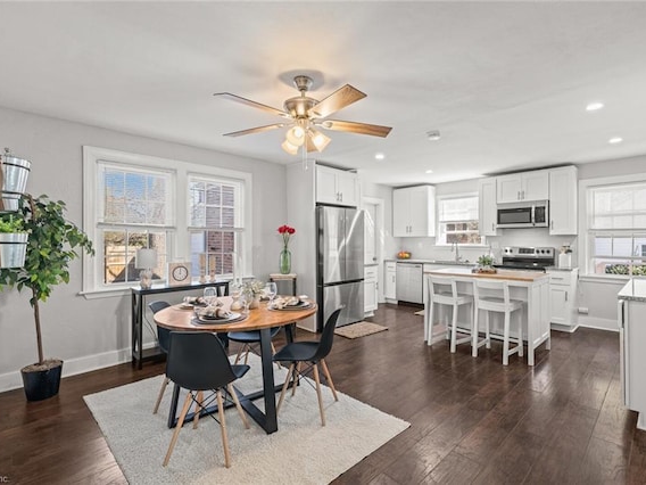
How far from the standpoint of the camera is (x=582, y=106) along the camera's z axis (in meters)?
3.09

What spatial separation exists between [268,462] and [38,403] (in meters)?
2.22

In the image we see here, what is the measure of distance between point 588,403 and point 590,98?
2.59 m

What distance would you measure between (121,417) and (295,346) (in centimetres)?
141

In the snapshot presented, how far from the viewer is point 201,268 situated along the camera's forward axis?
4479mm

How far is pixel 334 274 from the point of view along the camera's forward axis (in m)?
5.35

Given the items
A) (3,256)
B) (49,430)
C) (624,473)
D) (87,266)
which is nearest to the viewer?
(3,256)

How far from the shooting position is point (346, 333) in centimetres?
502

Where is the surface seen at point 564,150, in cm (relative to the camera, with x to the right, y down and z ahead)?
(326, -123, 457)

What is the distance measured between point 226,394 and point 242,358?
3.28 ft

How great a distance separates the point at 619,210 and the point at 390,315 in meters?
3.89

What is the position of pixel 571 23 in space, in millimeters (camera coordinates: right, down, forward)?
(1402, -1233, 1909)

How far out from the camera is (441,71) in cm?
247

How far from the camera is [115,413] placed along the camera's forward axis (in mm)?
2758

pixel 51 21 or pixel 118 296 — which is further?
pixel 118 296

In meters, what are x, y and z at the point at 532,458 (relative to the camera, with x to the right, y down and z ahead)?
(1.32, 1.35, 2.13)

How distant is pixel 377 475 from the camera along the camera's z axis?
2.01 meters

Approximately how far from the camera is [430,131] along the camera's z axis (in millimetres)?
3846

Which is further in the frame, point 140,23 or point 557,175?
point 557,175

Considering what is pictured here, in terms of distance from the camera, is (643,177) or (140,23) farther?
(643,177)

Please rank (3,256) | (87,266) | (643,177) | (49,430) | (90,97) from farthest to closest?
1. (643,177)
2. (87,266)
3. (90,97)
4. (49,430)
5. (3,256)

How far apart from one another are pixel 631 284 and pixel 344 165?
3.94m

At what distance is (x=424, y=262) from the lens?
6893mm
